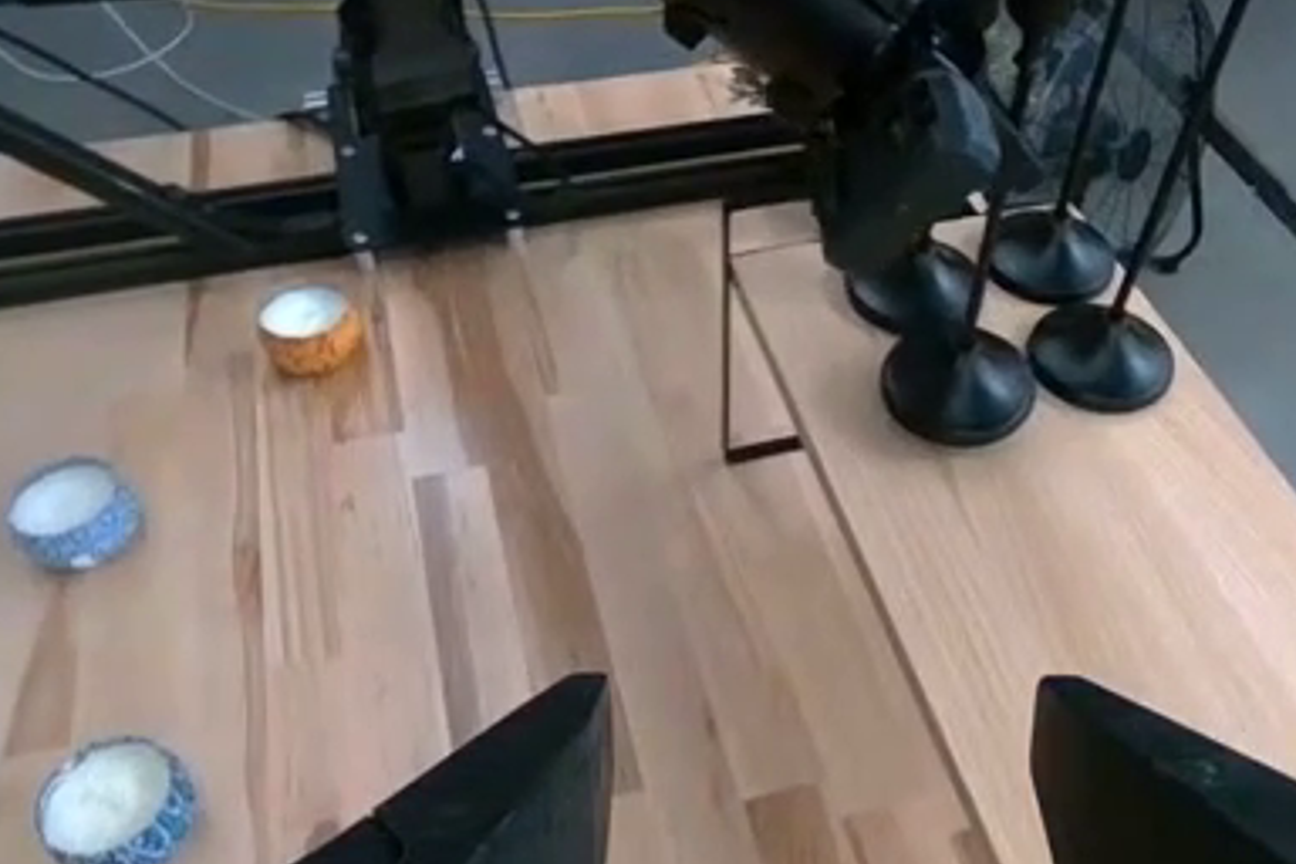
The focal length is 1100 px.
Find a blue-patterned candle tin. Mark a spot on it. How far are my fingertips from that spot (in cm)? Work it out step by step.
Where the fingertips would meet: pixel (846, 713), depth ≈ 10.9 cm
Blue-patterned candle tin: pixel (116, 798), depth ≈ 48.9 cm
Forward = object depth − fingertip depth = 48.9 − 10.9 = 38.0 cm
Right of the fingertips ≈ -29.2 cm
Down from the fingertips ≈ 10.4 cm
Straight-line distance = √(forward² + right² + down²) = √(38.0² + (-29.2)² + 10.4²) = 49.0 cm
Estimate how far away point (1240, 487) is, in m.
0.480
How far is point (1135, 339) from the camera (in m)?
0.513
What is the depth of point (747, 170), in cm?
84.6
